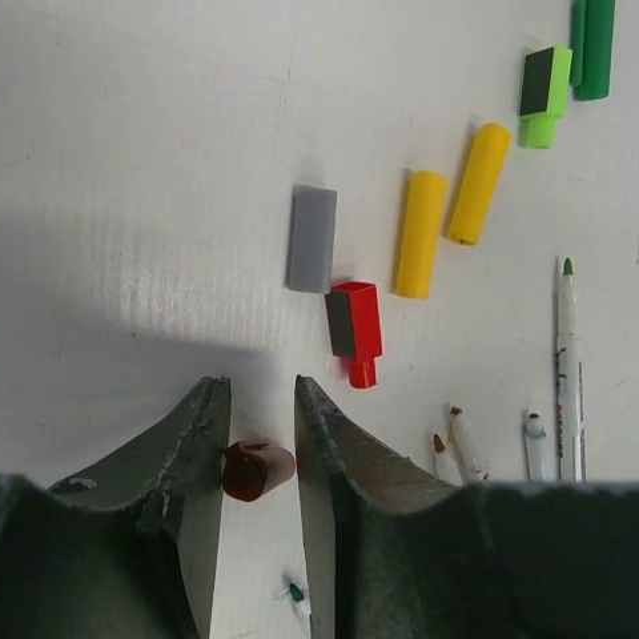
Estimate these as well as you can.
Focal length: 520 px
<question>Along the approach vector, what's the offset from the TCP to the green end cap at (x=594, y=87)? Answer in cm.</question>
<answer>approx. 12.5cm</answer>
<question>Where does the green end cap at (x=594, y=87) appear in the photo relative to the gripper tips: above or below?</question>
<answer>above</answer>
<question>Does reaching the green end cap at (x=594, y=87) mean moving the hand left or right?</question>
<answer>right</answer>
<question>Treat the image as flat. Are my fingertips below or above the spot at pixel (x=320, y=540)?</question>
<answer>above</answer>
